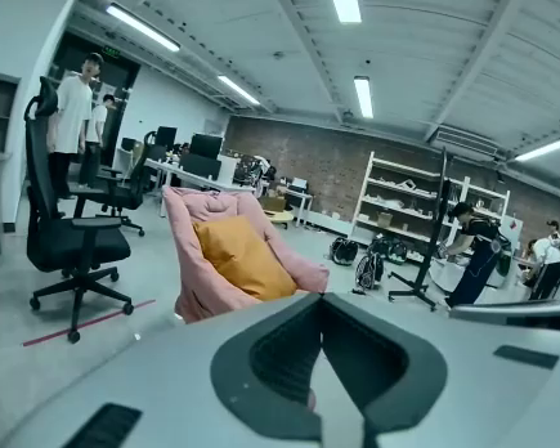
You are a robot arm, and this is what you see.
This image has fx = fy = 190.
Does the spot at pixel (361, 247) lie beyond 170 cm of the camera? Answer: yes
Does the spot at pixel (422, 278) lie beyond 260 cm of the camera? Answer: no
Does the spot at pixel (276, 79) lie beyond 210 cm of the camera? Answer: yes
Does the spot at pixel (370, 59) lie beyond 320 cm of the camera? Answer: no
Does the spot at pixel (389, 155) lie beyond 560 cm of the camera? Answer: no
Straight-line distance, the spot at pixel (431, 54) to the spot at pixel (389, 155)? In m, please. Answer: 2.735
